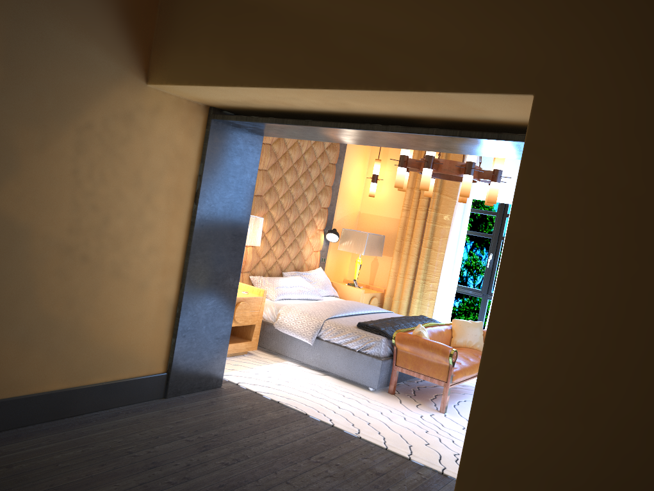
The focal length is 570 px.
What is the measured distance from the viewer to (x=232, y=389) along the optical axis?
15.6ft

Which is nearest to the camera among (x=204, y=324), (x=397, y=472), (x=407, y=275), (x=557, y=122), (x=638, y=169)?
(x=638, y=169)

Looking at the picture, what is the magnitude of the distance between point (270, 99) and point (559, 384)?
88.9 inches

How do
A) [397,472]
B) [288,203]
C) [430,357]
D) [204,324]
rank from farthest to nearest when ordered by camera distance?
[288,203]
[430,357]
[204,324]
[397,472]

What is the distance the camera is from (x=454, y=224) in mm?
7363

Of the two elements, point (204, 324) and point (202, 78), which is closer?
point (202, 78)

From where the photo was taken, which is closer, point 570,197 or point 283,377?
point 570,197

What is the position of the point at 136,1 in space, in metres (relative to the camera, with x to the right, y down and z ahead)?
(-1.18, -1.51, 3.55)

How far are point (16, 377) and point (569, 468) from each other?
9.84ft

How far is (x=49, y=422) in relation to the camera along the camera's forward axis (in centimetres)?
353

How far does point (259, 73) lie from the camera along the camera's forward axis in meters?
3.16

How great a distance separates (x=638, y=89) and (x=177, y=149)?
2.90m

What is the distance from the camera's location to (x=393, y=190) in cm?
808

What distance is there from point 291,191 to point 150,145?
3.18 meters

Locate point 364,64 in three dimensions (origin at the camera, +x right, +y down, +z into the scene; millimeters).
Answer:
(180, -878, 2777)

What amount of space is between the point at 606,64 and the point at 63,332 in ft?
10.7

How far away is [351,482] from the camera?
3440mm

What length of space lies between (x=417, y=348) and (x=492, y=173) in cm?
178

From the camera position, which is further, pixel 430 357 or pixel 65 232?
pixel 430 357

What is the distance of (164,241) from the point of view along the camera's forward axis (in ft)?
13.3

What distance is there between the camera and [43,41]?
3.14 metres

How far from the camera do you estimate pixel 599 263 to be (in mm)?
2137

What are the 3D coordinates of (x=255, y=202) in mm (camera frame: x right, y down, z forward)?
(-799, -485, 6393)
